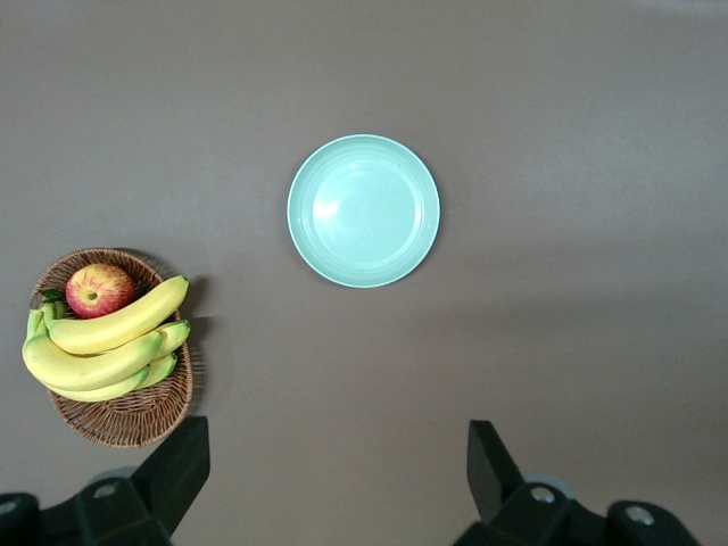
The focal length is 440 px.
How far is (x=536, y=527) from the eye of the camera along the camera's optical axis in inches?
3.63

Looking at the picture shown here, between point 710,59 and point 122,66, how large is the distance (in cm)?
77.4

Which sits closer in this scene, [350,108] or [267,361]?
[350,108]

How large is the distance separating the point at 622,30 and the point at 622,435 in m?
0.554

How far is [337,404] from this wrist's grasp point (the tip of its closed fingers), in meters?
0.481

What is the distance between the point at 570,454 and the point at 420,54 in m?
0.597

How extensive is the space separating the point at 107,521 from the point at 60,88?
68.0cm

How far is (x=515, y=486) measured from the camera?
0.114 m

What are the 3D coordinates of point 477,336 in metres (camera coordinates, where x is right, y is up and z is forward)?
(0.153, -0.081, 0.616)

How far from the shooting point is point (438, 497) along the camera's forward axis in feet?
2.113

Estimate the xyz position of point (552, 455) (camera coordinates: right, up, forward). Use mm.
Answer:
(267, -257, 634)

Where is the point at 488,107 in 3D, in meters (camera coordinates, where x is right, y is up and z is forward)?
(0.160, 0.226, 0.582)

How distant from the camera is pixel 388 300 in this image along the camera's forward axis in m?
0.612

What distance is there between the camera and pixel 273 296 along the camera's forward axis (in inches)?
24.15

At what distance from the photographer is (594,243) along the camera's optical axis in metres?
0.601

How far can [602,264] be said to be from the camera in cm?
60.4

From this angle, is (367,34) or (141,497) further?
(367,34)

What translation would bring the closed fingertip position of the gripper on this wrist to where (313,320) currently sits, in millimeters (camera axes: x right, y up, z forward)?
(-65, 3, 452)

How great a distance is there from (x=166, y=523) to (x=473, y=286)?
1.746 feet

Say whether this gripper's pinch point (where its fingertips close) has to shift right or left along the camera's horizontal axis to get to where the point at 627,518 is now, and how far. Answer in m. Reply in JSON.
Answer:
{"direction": "right", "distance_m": 0.067}

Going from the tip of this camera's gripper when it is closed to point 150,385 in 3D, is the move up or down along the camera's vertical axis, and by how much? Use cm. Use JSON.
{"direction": "down", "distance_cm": 8.1}

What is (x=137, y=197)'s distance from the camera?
23.58 inches

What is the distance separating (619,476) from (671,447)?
0.278 ft

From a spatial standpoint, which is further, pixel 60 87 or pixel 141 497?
pixel 60 87

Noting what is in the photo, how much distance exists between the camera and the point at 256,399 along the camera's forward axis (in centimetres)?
63.1
